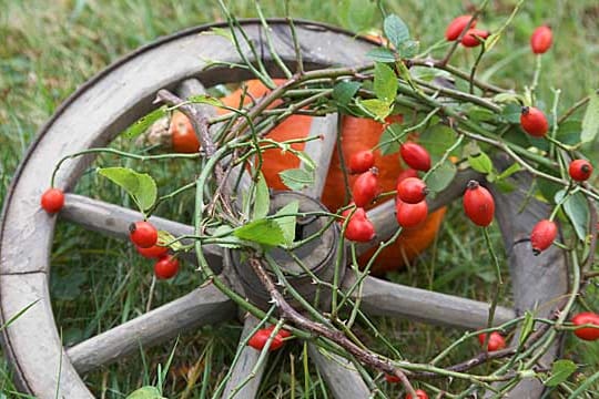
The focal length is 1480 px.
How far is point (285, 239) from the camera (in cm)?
65.6
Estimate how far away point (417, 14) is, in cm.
105.6
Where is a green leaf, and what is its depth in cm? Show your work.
Location: (133, 185)
Endpoints: (98, 169), (155, 200)
Span in pixels = sqrt((155 - 98)^2 + (200 - 169)^2) = 65 px
True span: about 2.9 cm
Distance from the camera = focal length * true span / span in pixels = 1480 * 2.9 / 65 = 66.0 cm
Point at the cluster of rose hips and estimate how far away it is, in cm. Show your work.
Location: (371, 190)
Endpoints: (345, 231), (428, 154)
Span in pixels = sqrt((428 - 345)^2 + (231 - 154)^2) = 113 px
True span: about 5.1 cm
Distance from the camera = focal length * true span / span in pixels = 1480 * 5.1 / 113 = 66.8 cm
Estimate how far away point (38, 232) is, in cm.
76.1
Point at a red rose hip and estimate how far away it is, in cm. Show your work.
Location: (478, 204)
Endpoints: (470, 181), (486, 225)
Span in pixels = sqrt((486 - 470)^2 + (225 - 181)^2) = 47 px
True span: about 2.0 cm
Distance from the camera = focal length * true span / span in pixels = 1480 * 2.0 / 47 = 63.0 cm
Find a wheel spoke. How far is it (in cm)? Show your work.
Location: (424, 304)
Endpoints: (344, 286), (510, 319)
Span in pixels = sqrt((510 - 344)^2 + (319 - 286)^2) = 169 px
True span: about 8.8 cm
Distance from the camera = focal length * true span / span in pixels = 1480 * 8.8 / 169 = 77.1 cm
